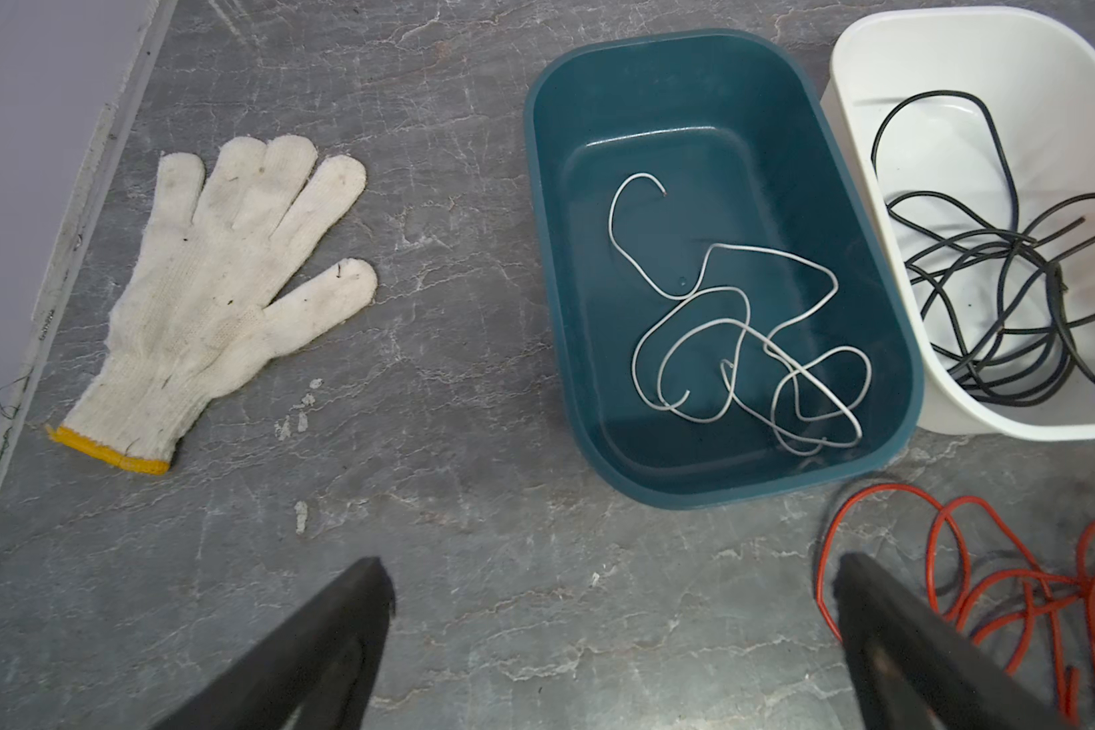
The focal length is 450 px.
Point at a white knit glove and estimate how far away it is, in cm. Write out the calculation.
Location: (197, 323)
Opposite edges: (186, 430), (302, 137)
Apparent span = sqrt((302 - 186)**2 + (430 - 137)**2) = 315 px
True span ~ 19.1 cm
Distance = focal length * true span / apparent span = 450 * 19.1 / 315 = 27.3 cm
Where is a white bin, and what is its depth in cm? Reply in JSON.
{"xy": [997, 53], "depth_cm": 29.2}
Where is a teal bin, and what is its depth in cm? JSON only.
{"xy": [699, 109], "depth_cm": 30.7}
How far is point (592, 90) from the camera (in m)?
0.282
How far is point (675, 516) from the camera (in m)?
0.244
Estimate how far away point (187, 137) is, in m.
0.323
